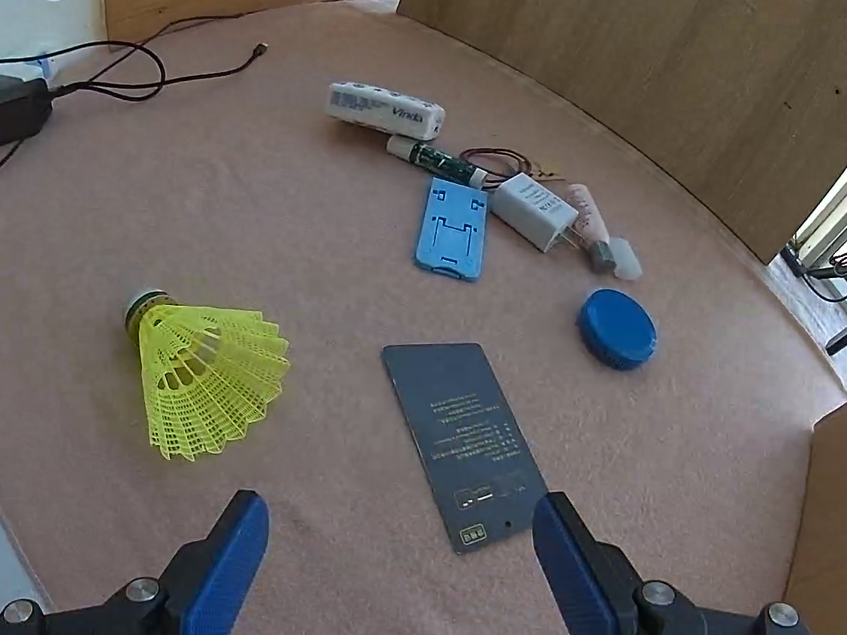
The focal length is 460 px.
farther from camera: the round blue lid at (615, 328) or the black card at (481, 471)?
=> round blue lid
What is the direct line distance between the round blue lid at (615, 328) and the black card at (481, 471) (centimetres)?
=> 11.7
